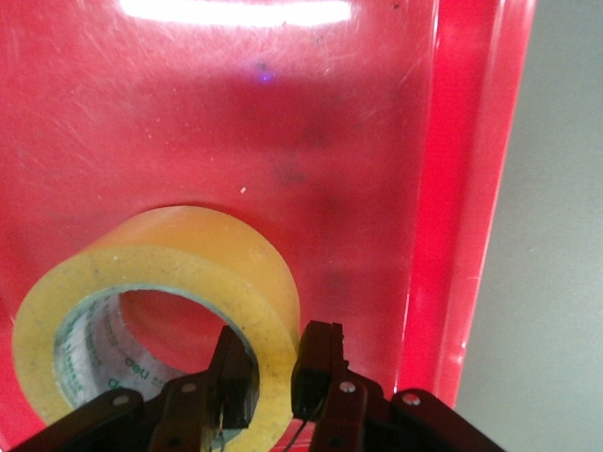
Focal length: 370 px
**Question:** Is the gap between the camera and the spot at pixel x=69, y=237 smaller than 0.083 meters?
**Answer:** No.

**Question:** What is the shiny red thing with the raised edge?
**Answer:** A red plastic tray

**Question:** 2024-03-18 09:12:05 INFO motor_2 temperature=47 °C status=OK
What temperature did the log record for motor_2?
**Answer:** The log recorded 47 °C for motor_2.

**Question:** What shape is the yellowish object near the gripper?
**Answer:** A ring, like a hollow cylinder

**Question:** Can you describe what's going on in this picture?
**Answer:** A black two-fingered gripper is positioned at a roll of yellowish tape, with one finger inside the ring and the other outside it. The roll sits in a scuffed red tray, and a plain grey surface is visible on the right.

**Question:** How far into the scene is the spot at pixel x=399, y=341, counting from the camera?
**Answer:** 0.22 meters.

